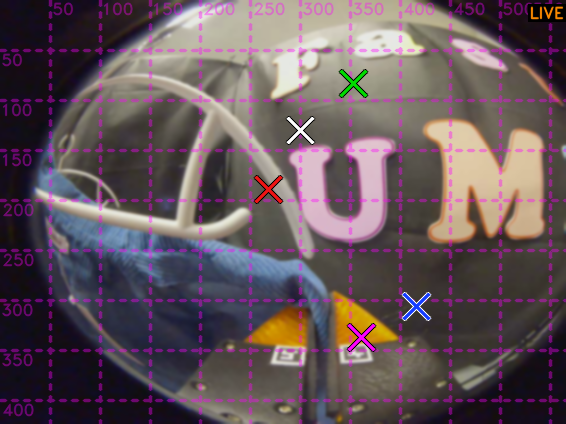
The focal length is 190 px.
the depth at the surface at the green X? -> 39.2 centimetres
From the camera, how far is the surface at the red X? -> 63.9 centimetres
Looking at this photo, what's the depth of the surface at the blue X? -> 34.7 centimetres
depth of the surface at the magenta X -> 6.7 centimetres
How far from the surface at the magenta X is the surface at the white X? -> 57.8 centimetres
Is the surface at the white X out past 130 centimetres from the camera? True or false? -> false
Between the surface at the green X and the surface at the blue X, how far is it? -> 74.3 centimetres
